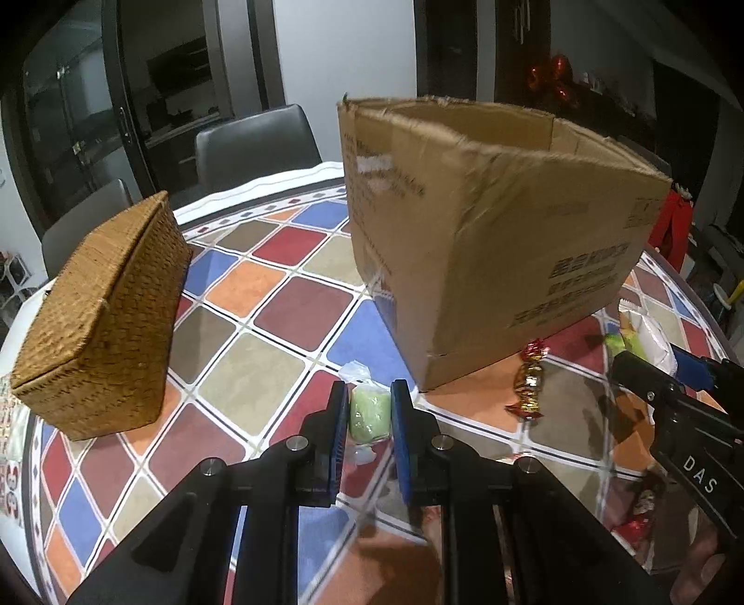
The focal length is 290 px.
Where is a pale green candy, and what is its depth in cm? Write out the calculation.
Position in the image: (369, 414)
Opposite edges: (368, 443), (371, 386)
Span in pixels = √((371 - 368)² + (443 - 386)²) = 57 px
Actual span ≈ 2.3 cm
Distance = focal length × actual span / span in pixels = 290 × 2.3 / 57 = 11.7 cm
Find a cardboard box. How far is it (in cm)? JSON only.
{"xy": [488, 260], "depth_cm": 10.0}
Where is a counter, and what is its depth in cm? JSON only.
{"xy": [260, 367], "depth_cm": 20.2}
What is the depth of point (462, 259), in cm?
9.7
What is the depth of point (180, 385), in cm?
19.2
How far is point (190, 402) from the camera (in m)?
0.182
